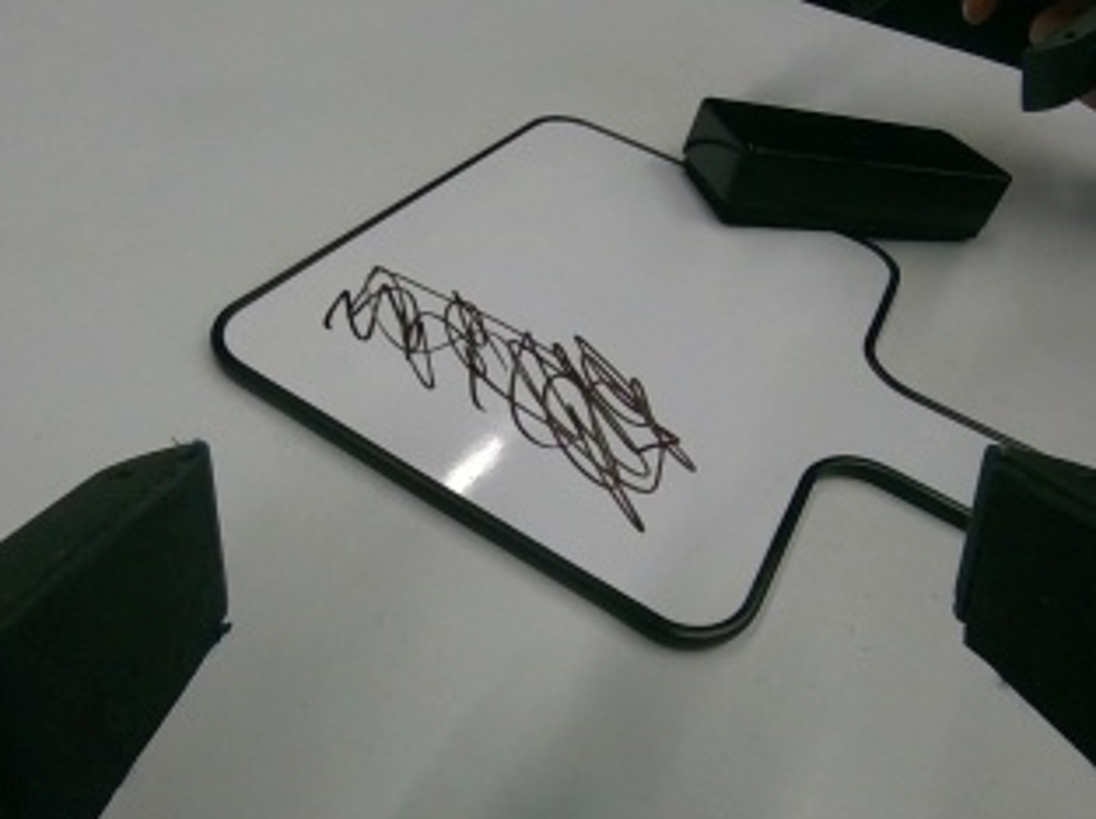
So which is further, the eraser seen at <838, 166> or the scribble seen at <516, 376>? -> The eraser
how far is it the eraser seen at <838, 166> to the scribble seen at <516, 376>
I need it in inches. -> Approx. 6.2 inches
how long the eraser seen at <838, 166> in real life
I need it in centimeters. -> Approx. 12.7 centimeters
